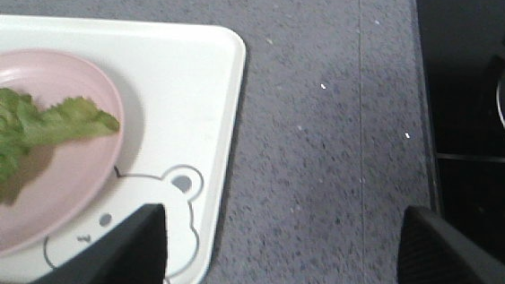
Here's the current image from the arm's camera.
Input: left or right: which way must the stove at (489, 144) be moved to line up with the gripper?
1: left
2: right
Output: 1: left
Input: How should the plate at (58, 178) be displaced, using the camera's left/right, up/down and forward/back directions, so that it sits where the stove at (489, 144) is?
1: right 353 millimetres, down 26 millimetres and forward 21 millimetres
2: left 353 millimetres, down 26 millimetres and forward 21 millimetres
3: left 353 millimetres, up 26 millimetres and forward 21 millimetres
4: right 353 millimetres, up 26 millimetres and forward 21 millimetres
Output: 4: right 353 millimetres, up 26 millimetres and forward 21 millimetres
